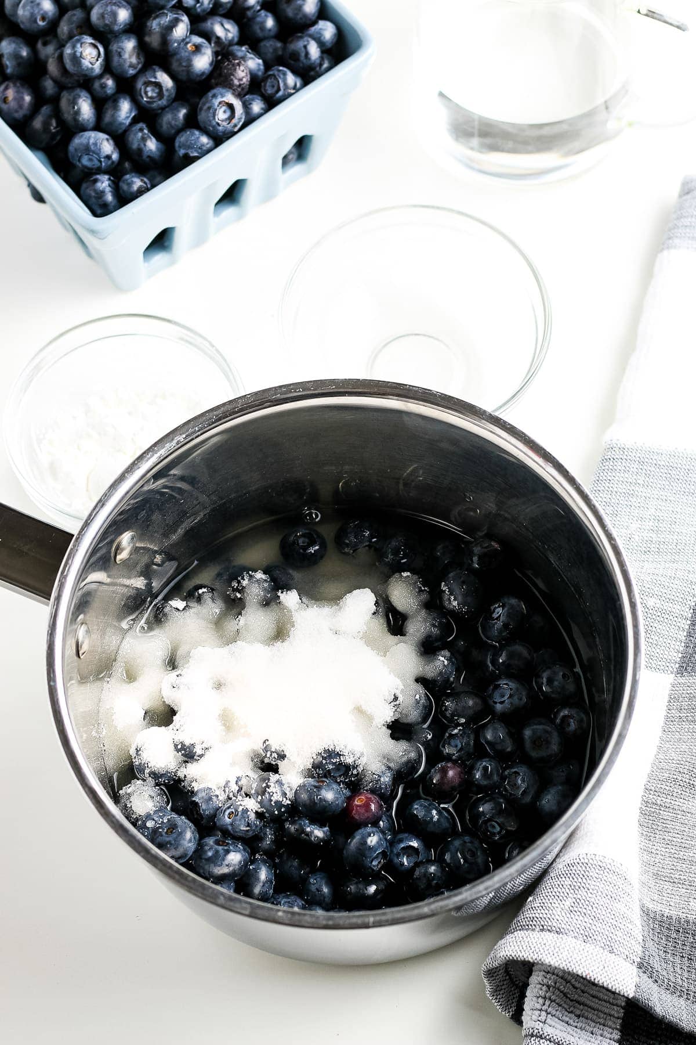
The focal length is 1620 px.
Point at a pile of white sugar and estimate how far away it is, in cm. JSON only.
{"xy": [264, 688], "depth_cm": 50.4}
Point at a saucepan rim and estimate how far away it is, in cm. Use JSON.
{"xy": [385, 400], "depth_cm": 48.3}
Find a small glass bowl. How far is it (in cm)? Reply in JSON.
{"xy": [420, 306], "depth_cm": 64.5}
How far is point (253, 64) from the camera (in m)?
0.59
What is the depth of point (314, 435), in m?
0.51
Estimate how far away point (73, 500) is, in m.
0.58
